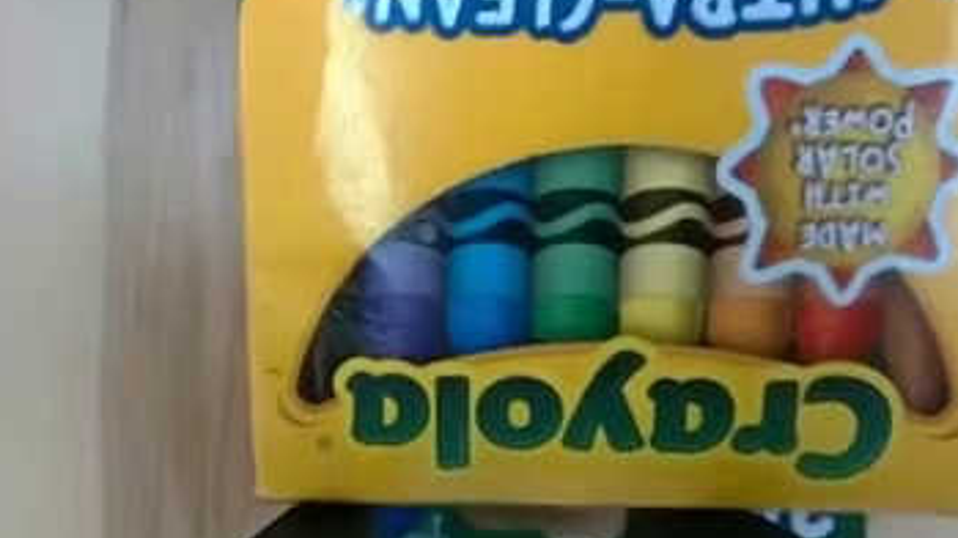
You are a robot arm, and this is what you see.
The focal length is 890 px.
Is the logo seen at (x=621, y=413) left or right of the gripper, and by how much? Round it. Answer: Roughly 1 cm to the right.
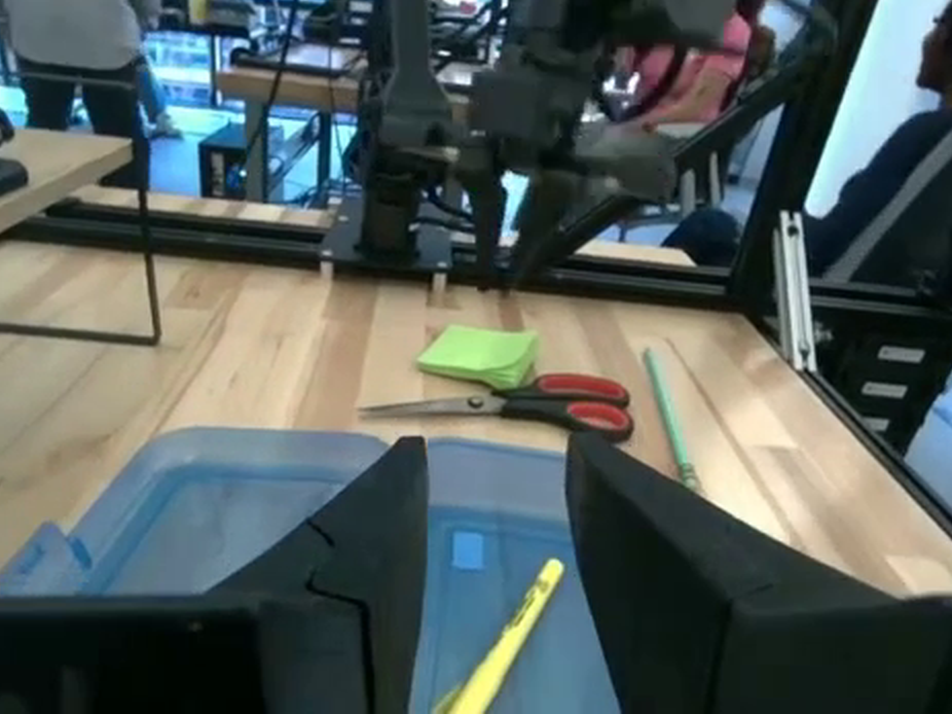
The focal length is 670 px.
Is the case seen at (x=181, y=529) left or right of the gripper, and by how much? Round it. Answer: Roughly 14 cm to the left.
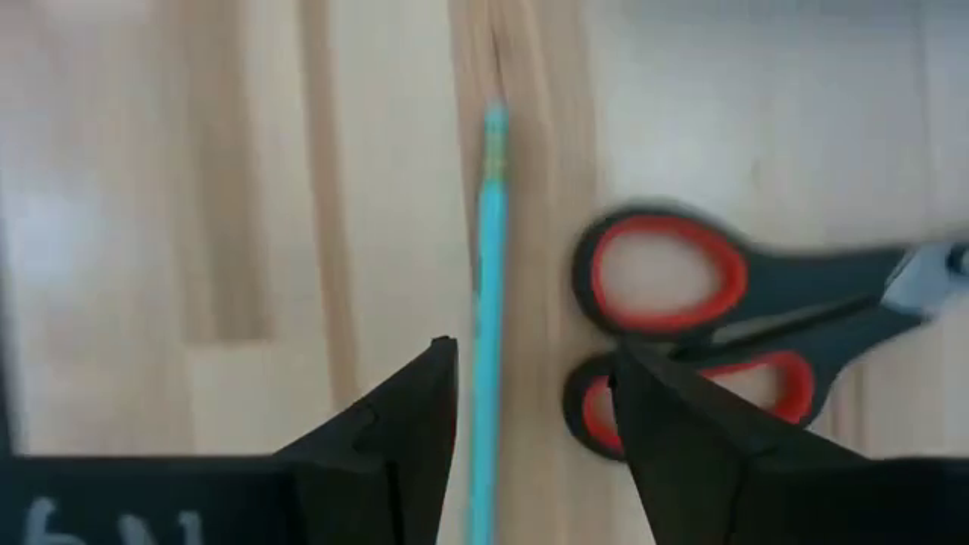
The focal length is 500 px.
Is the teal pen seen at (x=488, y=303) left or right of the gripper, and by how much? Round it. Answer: Roughly 1 cm to the left.
